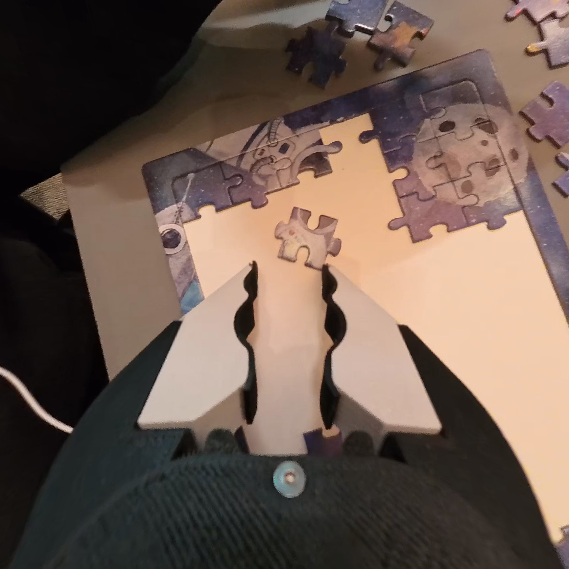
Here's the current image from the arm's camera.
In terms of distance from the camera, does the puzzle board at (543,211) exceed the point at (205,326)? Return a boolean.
true
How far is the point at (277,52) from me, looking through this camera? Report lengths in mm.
172 mm
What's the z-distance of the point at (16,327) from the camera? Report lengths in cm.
15.6 cm
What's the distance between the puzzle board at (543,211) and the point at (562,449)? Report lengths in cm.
12.9 cm
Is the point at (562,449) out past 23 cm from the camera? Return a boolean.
false
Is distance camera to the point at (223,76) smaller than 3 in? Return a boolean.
false
